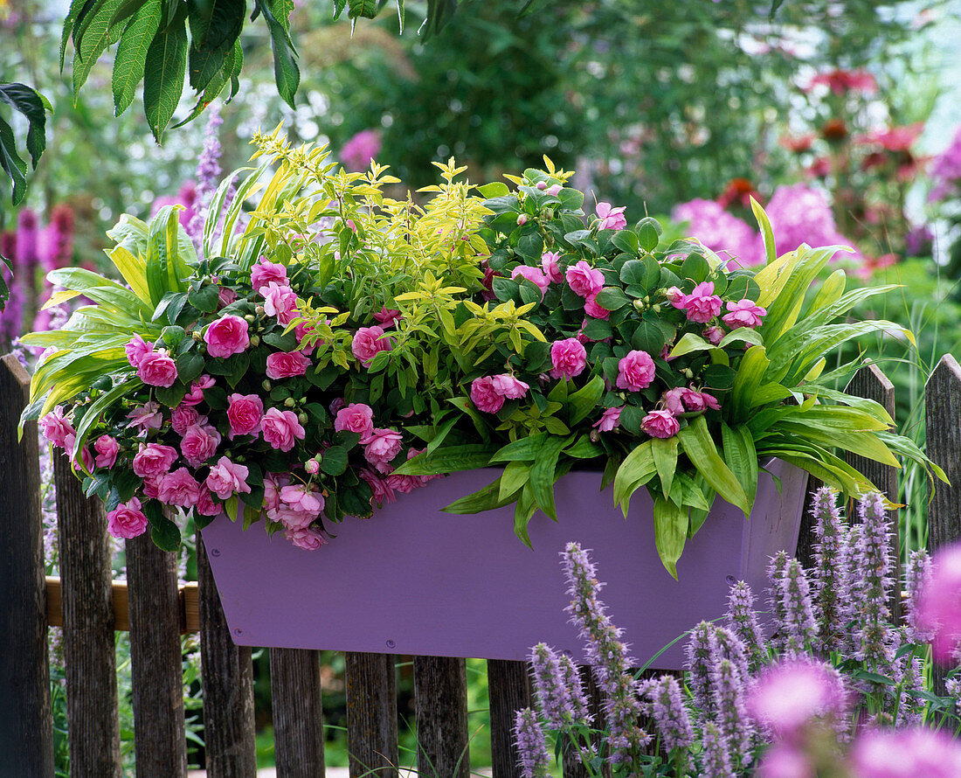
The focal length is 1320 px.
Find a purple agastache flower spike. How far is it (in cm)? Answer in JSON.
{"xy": [605, 656], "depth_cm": 105.1}
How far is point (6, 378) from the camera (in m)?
1.507
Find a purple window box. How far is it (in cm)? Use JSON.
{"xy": [492, 572], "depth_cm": 124.0}
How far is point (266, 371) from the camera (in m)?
1.216
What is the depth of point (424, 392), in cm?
121.2
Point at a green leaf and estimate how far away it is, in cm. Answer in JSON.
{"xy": [164, 77], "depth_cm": 120.5}
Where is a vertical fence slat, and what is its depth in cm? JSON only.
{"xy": [86, 627], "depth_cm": 150.3}
